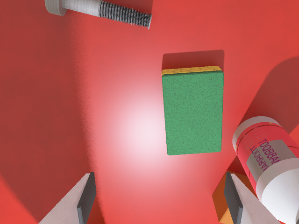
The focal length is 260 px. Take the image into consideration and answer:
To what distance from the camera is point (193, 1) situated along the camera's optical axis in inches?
10.15

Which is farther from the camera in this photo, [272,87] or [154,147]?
[154,147]

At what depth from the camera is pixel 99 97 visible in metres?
0.30

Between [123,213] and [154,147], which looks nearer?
[154,147]

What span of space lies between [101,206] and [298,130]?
0.28 metres

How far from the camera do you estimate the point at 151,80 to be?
0.29m

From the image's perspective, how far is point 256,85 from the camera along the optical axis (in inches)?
11.57

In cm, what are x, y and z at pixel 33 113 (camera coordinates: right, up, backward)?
(-13.5, -0.2, -31.5)

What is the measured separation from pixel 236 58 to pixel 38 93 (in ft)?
0.73

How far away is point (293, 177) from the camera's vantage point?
0.710 feet

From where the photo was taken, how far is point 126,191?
0.36m

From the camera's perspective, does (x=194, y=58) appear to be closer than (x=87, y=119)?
Yes

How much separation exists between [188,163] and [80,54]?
0.614 ft

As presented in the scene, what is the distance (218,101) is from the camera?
0.28 m

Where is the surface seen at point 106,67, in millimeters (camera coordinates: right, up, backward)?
(-46, 49, -289)

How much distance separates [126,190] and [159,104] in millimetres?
137

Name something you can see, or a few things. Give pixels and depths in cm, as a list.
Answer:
- bottle [282,173]: 22.1 cm
- bolt [100,10]: 24.5 cm
- sponge [193,110]: 28.2 cm

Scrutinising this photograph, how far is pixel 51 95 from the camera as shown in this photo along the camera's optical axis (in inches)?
12.00
